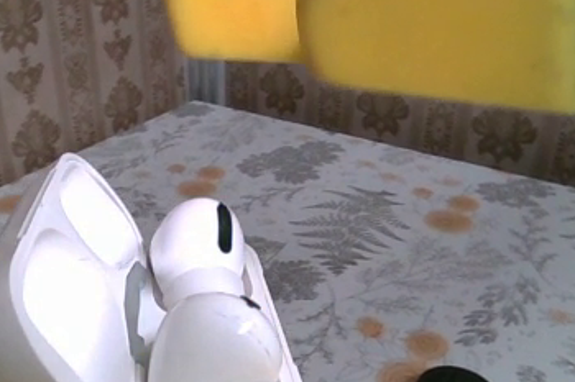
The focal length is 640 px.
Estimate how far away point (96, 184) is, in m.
0.10
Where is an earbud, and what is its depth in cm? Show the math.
Pixel: (217, 358)
Opposite edges: (148, 371), (280, 371)
Apparent size = 280 - 148 = 132 px
Physical size ~ 1.4 cm
Depth = focal length * physical size / apparent size = 640 * 1.4 / 132 = 6.8 cm
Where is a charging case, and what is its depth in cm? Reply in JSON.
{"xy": [59, 317], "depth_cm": 6.5}
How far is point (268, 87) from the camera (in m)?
0.87
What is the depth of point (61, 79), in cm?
71.6
